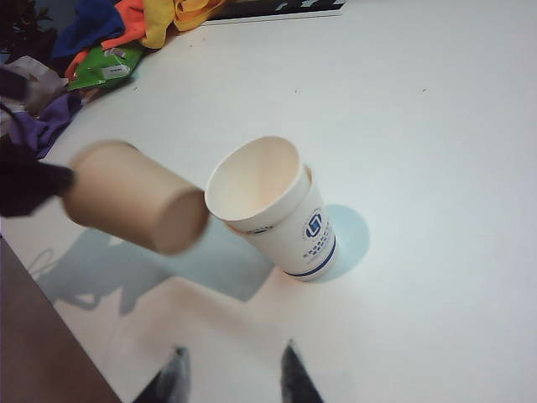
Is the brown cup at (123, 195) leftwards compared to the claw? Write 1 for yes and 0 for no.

1

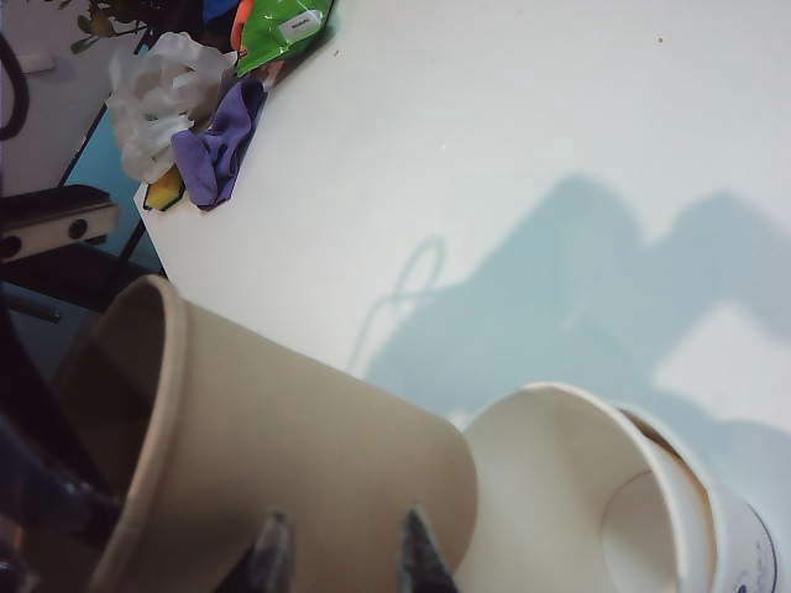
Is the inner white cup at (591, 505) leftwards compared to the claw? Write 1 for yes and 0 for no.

0

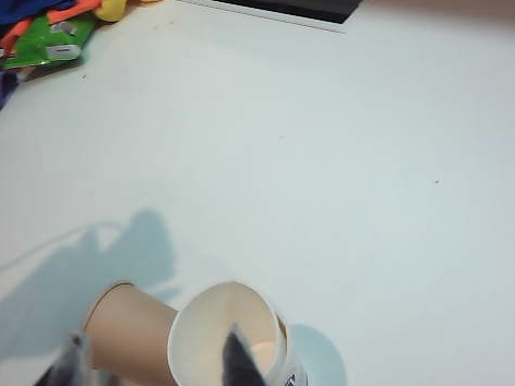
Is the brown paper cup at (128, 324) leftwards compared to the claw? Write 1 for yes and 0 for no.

1

